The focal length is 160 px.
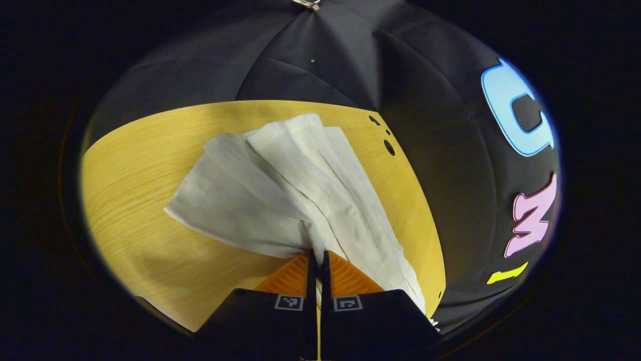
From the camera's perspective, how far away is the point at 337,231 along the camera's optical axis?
0.551 feet

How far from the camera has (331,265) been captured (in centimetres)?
10.7

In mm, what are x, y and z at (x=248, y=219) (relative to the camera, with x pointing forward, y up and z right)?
(117, -33, -58)

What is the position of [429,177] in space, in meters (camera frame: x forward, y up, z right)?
(0.467, 0.023, 0.379)

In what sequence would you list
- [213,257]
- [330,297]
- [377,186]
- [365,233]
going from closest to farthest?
1. [330,297]
2. [213,257]
3. [365,233]
4. [377,186]

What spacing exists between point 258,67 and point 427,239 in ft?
2.66

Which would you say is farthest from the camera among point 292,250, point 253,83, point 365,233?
point 253,83

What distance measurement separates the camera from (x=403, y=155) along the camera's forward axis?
0.51 metres

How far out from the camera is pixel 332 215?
0.17 m

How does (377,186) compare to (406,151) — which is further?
(406,151)

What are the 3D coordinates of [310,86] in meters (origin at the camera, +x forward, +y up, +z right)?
(0.435, 0.360, -0.033)

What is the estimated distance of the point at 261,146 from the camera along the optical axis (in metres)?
0.15

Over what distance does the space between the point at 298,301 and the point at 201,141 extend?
0.511ft

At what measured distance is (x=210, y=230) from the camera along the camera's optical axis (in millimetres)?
97

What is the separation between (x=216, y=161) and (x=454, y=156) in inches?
21.14

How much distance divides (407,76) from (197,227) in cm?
59.5

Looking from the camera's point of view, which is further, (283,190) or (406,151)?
(406,151)

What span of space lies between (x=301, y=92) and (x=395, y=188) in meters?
0.44

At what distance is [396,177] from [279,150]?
0.31 metres

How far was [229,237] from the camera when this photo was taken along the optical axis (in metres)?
0.10

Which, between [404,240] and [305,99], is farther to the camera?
[305,99]

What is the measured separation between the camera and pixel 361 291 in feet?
0.23

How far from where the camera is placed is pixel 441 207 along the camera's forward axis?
457 mm
